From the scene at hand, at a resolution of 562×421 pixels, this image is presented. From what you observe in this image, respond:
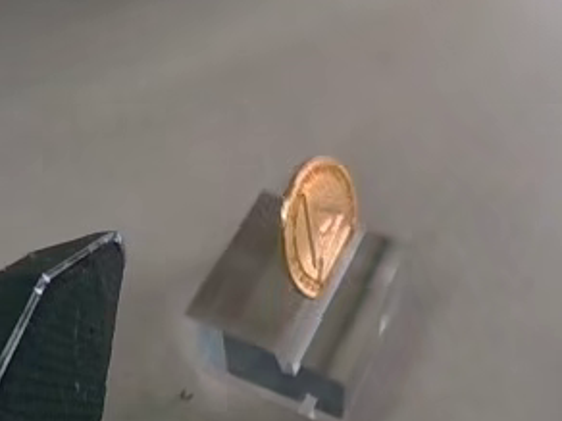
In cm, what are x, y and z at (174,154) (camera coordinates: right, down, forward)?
(-2.4, -1.3, 17.1)

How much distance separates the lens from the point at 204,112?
0.180m

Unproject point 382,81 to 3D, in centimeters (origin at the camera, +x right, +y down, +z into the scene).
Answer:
(2.5, -3.2, 18.8)

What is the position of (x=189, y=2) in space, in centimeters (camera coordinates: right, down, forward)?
(-2.5, -5.7, 20.6)

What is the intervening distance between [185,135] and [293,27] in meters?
0.048

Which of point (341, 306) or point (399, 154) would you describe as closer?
point (341, 306)

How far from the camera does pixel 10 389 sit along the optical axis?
0.066 meters

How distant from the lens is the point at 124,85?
0.185 m

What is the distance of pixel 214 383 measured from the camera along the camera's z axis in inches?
5.40

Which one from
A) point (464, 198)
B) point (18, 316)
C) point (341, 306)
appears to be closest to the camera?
point (18, 316)

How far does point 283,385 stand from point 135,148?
7.1cm

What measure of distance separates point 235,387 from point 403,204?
0.054 metres

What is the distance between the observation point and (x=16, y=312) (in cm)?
7.2

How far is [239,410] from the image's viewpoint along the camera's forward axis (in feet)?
0.440

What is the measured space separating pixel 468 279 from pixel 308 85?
0.213 feet

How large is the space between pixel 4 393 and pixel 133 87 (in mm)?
129

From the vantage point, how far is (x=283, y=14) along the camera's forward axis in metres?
0.204

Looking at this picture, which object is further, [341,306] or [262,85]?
[262,85]

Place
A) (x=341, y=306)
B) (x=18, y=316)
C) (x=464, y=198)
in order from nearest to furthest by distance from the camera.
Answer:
1. (x=18, y=316)
2. (x=341, y=306)
3. (x=464, y=198)

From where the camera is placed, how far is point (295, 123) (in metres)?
0.178

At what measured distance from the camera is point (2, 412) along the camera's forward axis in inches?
2.55

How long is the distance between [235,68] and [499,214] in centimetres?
7.4

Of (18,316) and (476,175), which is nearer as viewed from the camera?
(18,316)
